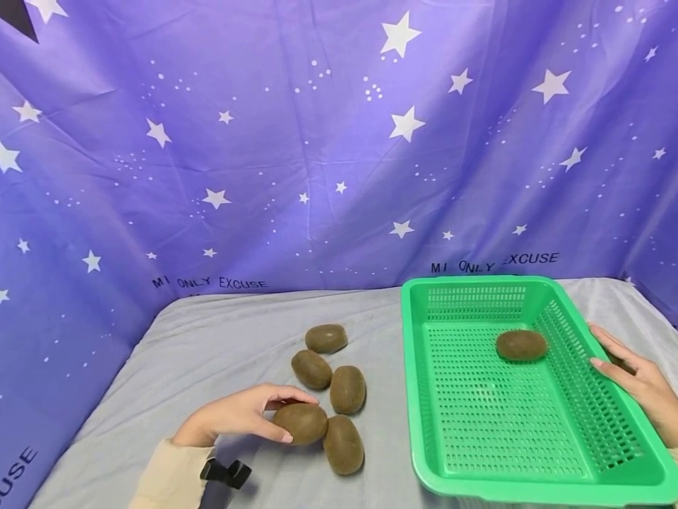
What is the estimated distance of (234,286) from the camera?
74.0cm

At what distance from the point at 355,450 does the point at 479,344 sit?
0.933ft

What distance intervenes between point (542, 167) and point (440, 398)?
0.433 metres

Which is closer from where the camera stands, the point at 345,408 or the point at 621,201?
the point at 345,408

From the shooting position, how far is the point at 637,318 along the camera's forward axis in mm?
566

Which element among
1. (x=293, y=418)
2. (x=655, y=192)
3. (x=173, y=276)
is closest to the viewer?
(x=293, y=418)

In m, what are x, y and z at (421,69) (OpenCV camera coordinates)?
(0.108, -0.268, 0.424)

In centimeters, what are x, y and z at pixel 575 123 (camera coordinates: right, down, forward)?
(34.3, -21.1, 45.6)

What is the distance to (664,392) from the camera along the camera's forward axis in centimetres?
35.8

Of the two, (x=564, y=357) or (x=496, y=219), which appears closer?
(x=564, y=357)

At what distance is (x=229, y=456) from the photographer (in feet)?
1.579

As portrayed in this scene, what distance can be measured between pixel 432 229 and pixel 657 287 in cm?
43.0

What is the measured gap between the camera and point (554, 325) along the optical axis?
1.671ft

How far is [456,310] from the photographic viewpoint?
60.7cm

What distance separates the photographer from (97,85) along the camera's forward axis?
50.0cm

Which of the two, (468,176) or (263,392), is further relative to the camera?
(468,176)

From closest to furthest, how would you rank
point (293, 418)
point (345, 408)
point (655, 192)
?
point (293, 418) < point (345, 408) < point (655, 192)

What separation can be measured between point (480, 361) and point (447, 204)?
0.308 meters

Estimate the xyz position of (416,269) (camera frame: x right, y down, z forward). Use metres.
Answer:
(0.166, 0.036, 0.695)

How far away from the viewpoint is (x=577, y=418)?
0.438 m

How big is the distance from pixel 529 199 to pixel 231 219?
20.98 inches

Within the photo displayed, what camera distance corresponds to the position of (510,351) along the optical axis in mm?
515

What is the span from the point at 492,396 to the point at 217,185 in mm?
580
